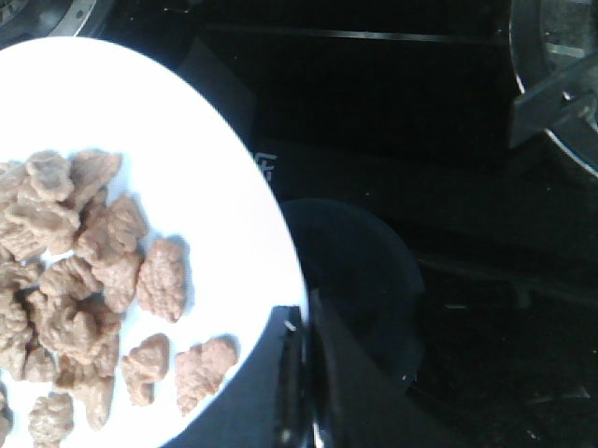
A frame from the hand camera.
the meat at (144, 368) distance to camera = 15 centimeters
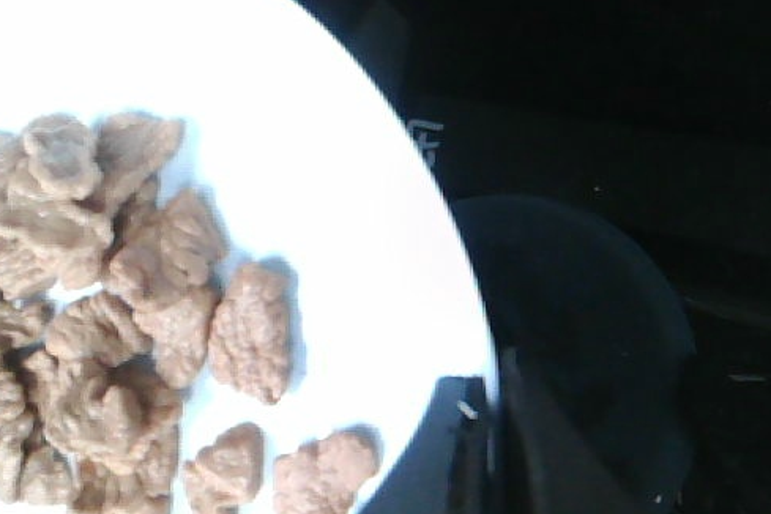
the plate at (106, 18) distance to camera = 14 centimeters
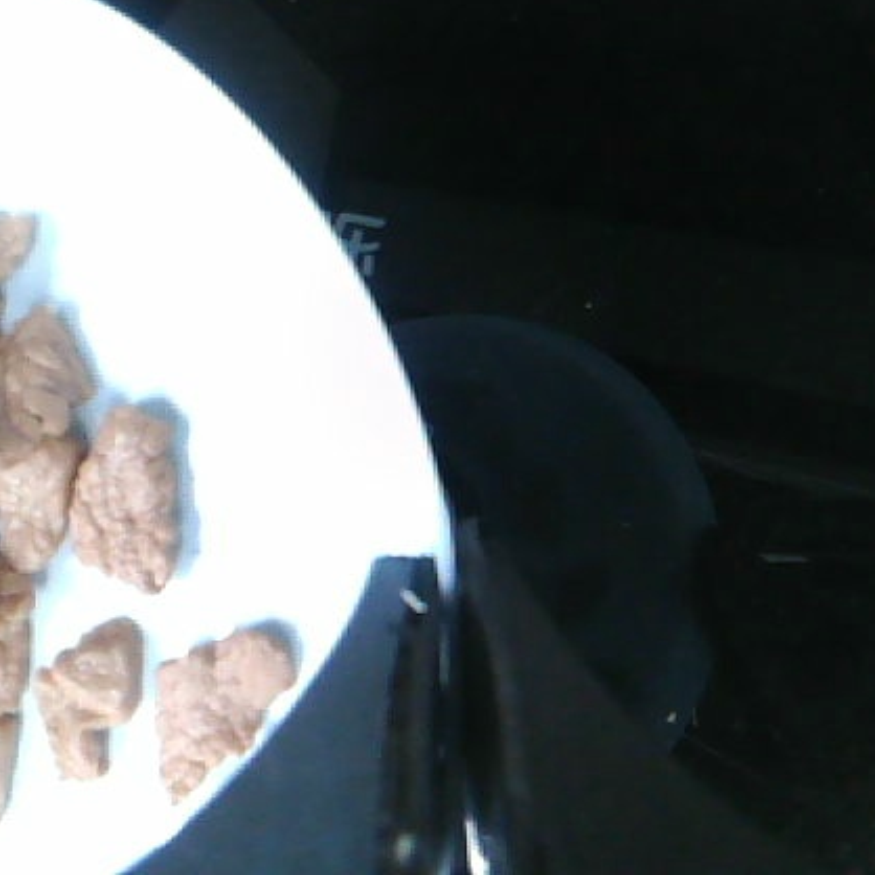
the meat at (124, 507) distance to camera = 14 centimeters
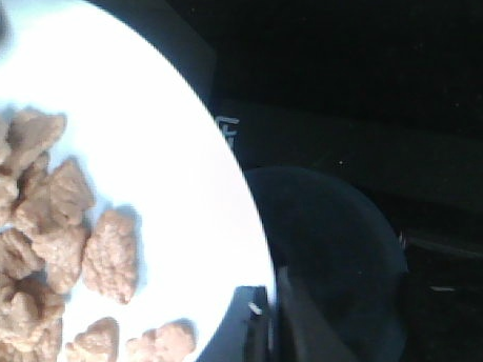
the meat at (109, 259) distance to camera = 14 centimeters
